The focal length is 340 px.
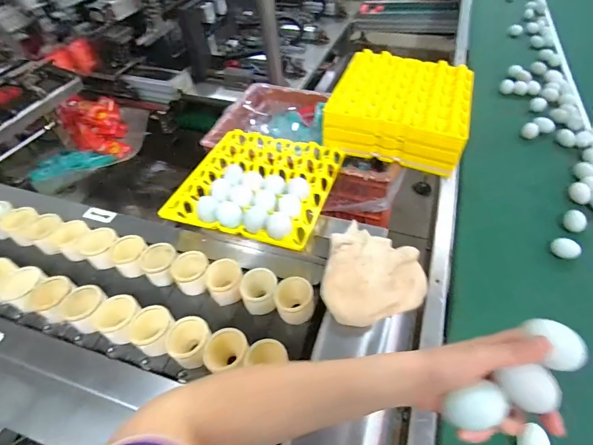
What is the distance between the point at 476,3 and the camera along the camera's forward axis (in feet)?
5.671

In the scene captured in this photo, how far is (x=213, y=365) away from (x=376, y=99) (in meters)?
0.612

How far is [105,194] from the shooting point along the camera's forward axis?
7.106 ft

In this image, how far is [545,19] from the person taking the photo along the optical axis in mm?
1546

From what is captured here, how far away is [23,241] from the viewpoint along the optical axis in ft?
2.282

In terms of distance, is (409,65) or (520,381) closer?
(520,381)

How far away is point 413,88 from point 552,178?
49.9 cm

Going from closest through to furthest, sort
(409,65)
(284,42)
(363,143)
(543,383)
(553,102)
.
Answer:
(543,383) < (363,143) < (409,65) < (553,102) < (284,42)

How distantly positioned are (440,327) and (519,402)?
1.161ft

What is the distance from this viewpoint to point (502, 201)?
1.001m

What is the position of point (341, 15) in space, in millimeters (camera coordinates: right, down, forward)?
(311, -1389, 2275)

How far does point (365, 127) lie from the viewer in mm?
706

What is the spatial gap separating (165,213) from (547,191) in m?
0.969

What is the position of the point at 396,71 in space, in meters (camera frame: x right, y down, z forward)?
(0.239, -0.358, 0.795)

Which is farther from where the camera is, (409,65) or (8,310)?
(409,65)

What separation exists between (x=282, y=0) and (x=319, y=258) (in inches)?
81.96

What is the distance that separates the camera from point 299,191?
645 millimetres

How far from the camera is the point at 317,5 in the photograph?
2090 millimetres

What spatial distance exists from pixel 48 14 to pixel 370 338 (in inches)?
62.28

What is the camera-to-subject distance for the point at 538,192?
91.2 cm

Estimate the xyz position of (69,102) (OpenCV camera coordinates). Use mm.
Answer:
(-934, -495, 1473)

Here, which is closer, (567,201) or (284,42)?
(567,201)

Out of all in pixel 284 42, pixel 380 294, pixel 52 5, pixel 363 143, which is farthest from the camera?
pixel 284 42
